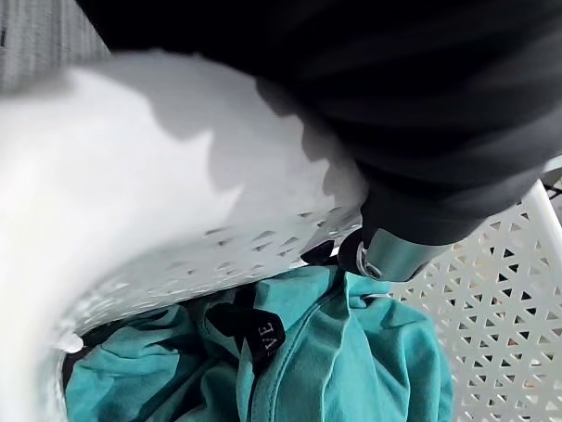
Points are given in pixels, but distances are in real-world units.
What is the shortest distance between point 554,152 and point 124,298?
10.9cm

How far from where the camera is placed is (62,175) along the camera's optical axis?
44 mm

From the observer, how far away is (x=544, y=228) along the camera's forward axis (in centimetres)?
16.8

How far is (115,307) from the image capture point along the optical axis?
0.094 metres

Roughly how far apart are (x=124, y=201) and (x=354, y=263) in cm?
9.4

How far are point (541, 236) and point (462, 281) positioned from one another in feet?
0.201

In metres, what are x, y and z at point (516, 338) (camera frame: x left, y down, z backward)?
(-0.164, 0.090, -0.188)

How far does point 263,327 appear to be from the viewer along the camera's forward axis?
12.2 centimetres

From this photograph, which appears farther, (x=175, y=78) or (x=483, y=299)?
(x=483, y=299)

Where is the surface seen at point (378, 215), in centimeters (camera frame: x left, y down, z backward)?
(-2.7, 0.1, -7.8)

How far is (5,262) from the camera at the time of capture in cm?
4.2

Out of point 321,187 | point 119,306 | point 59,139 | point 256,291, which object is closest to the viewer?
point 59,139

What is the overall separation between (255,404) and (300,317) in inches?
1.49

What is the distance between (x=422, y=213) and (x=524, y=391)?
0.721 feet

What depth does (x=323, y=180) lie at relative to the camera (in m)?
0.065

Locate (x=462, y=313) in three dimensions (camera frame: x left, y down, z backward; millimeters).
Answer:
(-142, 81, -212)

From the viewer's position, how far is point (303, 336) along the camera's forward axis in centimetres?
11.7

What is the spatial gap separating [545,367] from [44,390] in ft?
0.860

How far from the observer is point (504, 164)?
5.4 centimetres

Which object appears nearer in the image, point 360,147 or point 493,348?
point 360,147

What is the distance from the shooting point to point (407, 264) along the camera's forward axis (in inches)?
3.47

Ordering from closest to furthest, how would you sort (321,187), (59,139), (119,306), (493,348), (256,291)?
(59,139), (321,187), (119,306), (256,291), (493,348)

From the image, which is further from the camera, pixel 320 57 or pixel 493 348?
pixel 493 348
